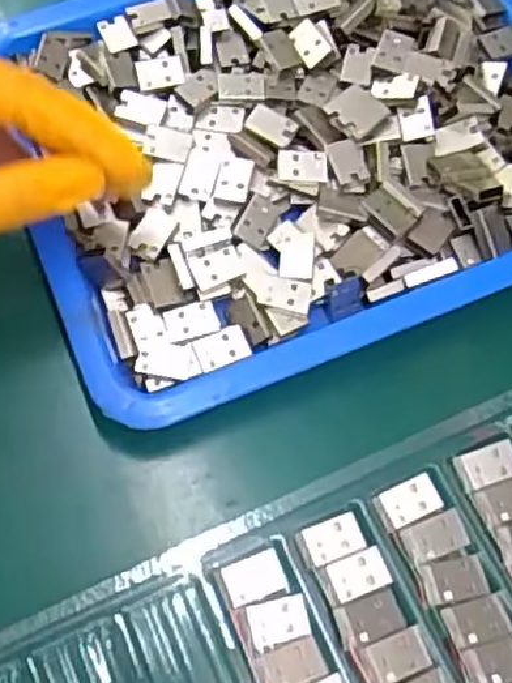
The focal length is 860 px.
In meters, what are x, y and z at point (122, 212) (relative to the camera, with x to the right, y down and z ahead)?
(-0.048, -0.047, 0.306)

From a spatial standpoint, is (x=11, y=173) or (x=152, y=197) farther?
(x=152, y=197)

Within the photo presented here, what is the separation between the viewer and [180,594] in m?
0.279

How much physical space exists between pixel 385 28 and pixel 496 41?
44 millimetres

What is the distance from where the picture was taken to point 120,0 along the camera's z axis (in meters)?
0.333

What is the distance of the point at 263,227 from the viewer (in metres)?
0.313

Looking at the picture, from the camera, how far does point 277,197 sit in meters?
0.316

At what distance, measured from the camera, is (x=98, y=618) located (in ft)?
0.903

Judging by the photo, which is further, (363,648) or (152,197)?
(152,197)

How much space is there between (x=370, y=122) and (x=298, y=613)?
172mm

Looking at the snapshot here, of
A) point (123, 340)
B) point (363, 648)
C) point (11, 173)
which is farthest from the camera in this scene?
point (123, 340)

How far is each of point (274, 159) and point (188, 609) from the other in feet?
0.513

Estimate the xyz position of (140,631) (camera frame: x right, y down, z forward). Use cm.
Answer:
(-3.6, 8.7, 27.6)

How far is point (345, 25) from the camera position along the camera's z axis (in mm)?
331

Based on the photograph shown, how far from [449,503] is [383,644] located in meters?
0.048

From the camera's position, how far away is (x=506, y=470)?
0.974ft

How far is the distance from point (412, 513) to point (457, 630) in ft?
0.115

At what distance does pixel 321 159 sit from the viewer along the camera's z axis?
0.315m

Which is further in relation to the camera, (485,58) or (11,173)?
(485,58)

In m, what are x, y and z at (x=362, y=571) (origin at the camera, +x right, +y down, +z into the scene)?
(0.032, 0.070, 0.283)

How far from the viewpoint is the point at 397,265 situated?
0.308 metres

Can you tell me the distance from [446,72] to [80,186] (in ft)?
0.500

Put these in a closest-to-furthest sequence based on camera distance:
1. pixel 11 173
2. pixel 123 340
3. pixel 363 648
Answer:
pixel 11 173, pixel 363 648, pixel 123 340
